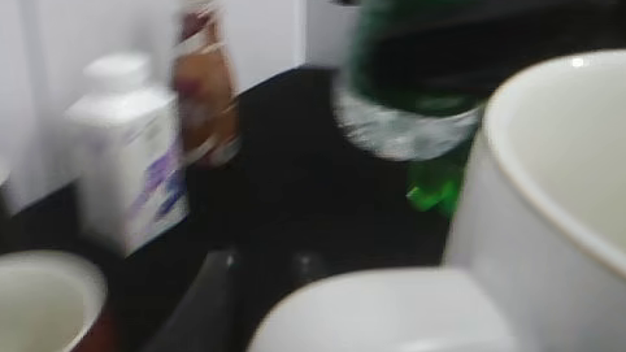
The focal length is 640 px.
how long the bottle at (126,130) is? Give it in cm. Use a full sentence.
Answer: The length of the bottle at (126,130) is about 13.0 cm.
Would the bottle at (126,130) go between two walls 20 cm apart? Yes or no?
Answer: Yes.
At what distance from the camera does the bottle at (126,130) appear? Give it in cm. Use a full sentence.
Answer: Measured from the camera, the bottle at (126,130) is 40.4 cm away.
